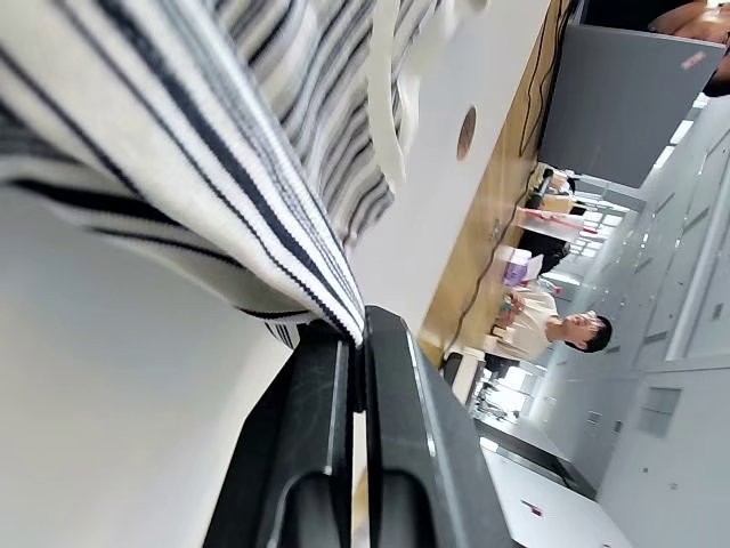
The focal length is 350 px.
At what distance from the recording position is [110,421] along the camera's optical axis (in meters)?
0.12

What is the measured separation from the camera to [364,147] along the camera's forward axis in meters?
0.16

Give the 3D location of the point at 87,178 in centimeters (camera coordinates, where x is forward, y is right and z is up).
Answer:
(6.3, -5.0, 2.1)

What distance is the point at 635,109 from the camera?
2.053 ft

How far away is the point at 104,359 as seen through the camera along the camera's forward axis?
0.11m

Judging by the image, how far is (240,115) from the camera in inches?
2.63

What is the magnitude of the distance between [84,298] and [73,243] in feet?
0.05

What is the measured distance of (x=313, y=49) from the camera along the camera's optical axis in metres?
0.12

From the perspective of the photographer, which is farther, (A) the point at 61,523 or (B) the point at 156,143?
(A) the point at 61,523

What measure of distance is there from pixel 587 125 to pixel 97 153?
88.3cm

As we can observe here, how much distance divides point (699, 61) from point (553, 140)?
29.3cm

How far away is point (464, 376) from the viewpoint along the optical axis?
596mm

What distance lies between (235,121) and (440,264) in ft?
1.17

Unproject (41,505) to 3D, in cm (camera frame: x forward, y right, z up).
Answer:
(10.5, -10.0, -6.6)

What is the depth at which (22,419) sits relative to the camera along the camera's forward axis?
3.70 inches

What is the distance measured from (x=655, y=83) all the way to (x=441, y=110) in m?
0.57

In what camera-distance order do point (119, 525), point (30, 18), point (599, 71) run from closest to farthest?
point (30, 18) → point (119, 525) → point (599, 71)

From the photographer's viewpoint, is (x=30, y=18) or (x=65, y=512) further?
(x=65, y=512)

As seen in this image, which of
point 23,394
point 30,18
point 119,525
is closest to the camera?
point 30,18

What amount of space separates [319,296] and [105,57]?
52 mm

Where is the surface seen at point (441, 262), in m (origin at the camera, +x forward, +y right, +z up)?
(0.407, 0.094, 0.039)

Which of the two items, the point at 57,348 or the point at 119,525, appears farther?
the point at 119,525

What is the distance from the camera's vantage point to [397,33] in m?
0.16
